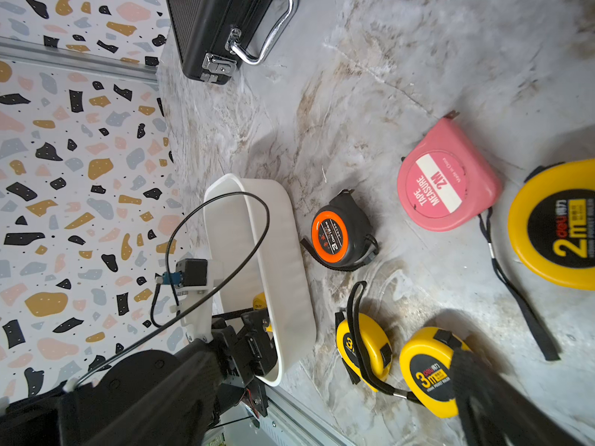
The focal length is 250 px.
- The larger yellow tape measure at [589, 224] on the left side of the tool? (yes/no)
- No.
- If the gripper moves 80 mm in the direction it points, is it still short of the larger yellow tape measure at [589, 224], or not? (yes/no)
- No.
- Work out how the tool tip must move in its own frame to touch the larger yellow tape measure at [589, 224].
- Right 115 mm, then up 36 mm, then forward 40 mm.
